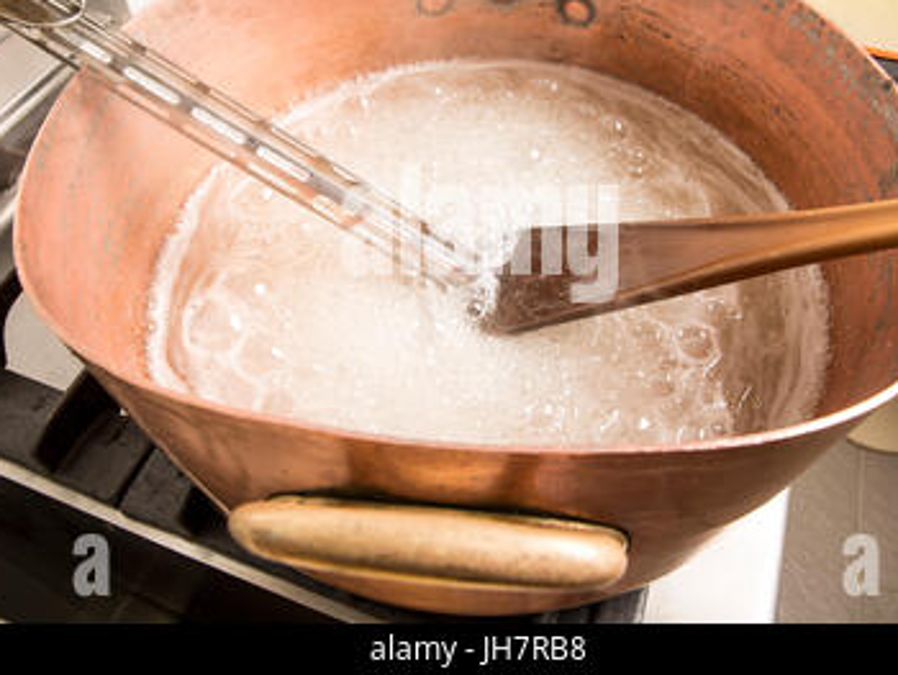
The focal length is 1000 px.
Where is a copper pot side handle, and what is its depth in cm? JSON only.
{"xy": [429, 542], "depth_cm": 36.0}
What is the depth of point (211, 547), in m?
0.504
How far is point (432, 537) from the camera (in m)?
0.360
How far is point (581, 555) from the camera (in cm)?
36.5
